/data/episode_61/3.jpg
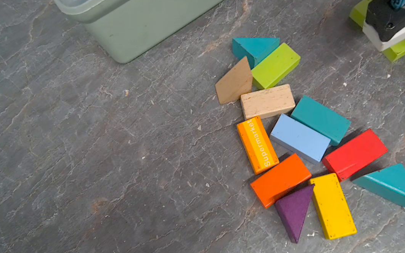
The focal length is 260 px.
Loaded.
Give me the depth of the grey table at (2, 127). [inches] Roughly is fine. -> Maybe 14 in.
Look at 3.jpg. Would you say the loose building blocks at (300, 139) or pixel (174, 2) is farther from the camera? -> Pixel (174, 2) is further away.
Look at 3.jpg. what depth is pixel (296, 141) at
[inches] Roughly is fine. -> It's 11 in away.
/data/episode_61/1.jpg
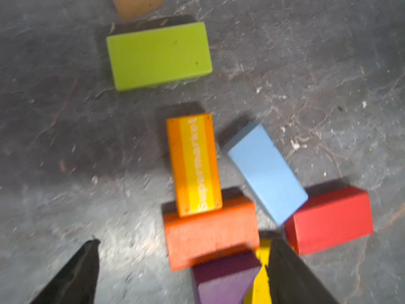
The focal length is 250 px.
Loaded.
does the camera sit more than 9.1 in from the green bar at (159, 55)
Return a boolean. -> False
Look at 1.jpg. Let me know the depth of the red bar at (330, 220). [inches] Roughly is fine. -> Around 8 in.
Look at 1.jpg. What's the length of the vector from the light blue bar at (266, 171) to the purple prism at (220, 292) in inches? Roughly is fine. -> roughly 3 in
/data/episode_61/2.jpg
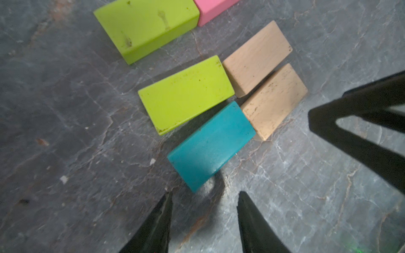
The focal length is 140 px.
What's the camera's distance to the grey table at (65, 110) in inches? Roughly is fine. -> The grey table at (65, 110) sits about 4 in away.
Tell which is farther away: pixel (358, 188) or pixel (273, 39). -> Pixel (358, 188) is further.
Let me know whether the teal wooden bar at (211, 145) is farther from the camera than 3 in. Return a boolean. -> True
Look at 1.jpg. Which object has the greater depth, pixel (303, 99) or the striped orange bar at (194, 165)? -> The more distant is pixel (303, 99).
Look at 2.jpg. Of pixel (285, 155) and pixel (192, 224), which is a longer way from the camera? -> That would be pixel (285, 155).
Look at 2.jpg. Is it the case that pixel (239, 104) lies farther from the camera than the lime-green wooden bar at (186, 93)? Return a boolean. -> True
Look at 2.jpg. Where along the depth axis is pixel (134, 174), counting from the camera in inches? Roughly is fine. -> Close to 4 in.
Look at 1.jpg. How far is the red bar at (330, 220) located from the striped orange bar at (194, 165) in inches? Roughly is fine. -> Approximately 4 in.
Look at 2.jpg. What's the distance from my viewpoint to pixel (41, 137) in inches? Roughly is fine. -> Approximately 3 in.
